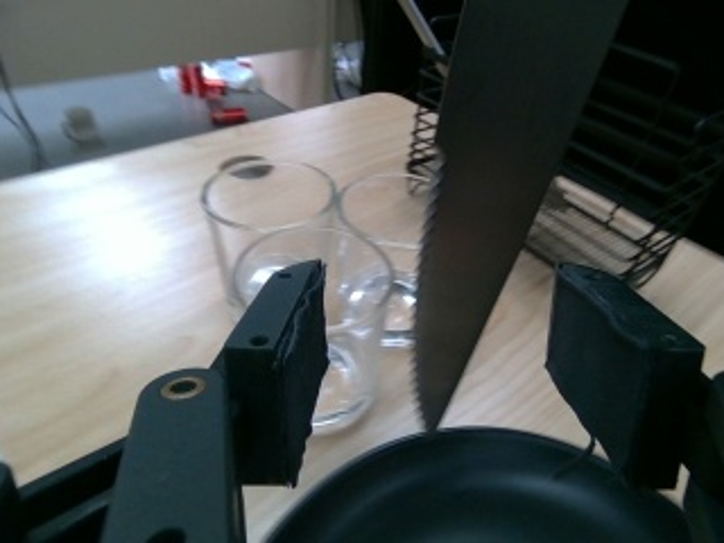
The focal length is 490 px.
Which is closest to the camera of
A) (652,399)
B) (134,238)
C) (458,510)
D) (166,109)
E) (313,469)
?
(652,399)

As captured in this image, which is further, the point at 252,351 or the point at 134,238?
the point at 134,238

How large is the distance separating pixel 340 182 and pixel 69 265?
0.223 meters

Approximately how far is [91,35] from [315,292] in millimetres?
1610

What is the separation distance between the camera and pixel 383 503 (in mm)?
209

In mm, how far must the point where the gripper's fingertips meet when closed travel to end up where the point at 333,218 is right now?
154

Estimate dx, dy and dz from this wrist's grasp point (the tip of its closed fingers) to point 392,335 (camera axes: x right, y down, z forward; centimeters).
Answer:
(0.2, 3.2, 18.8)

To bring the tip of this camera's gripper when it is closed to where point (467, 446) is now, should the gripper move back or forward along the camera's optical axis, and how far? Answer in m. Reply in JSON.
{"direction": "forward", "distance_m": 0.106}

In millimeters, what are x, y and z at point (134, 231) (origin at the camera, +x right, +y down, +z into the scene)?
(-170, -30, 380)

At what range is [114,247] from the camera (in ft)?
1.198

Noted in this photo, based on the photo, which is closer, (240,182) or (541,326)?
(240,182)

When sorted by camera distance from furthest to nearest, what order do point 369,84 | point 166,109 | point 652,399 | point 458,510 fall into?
point 166,109, point 369,84, point 458,510, point 652,399

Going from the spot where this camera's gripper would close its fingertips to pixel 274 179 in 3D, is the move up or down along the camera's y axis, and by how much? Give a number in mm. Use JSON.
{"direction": "up", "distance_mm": 64}

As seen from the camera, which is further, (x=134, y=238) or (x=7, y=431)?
(x=134, y=238)

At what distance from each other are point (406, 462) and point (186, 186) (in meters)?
0.319

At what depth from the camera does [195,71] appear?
2.200 m

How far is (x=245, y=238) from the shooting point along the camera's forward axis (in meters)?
0.254

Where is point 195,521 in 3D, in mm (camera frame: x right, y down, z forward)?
(-16, 24, 49)

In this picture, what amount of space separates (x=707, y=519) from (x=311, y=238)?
0.211 m

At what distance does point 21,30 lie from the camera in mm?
1282

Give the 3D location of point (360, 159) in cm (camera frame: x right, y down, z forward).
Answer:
(0.0, -11.1, 48.9)

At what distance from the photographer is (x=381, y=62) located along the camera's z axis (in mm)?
1503

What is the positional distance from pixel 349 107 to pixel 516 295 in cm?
34.4

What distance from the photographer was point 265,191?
12.19 inches

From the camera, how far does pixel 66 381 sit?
0.907ft

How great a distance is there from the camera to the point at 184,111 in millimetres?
2073

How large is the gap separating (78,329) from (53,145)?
5.922 feet
